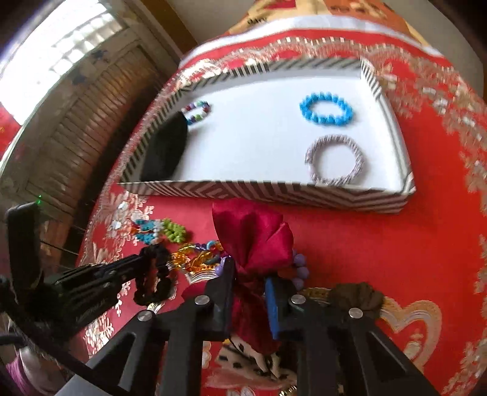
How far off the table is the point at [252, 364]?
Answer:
0.9 in.
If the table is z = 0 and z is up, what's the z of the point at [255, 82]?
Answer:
0.0 in.
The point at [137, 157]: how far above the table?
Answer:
1.1 in.
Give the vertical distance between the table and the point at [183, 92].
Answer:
0.9 in.
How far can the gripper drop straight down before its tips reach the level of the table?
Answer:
0.8 in.
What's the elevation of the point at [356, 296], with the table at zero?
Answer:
0.7 in.
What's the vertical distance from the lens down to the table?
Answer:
5.7 in.
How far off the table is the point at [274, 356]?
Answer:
0.9 in.
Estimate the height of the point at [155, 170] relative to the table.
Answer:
1.1 in.
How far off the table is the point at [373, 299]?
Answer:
0.6 in.
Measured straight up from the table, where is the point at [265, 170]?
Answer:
0.0 in.
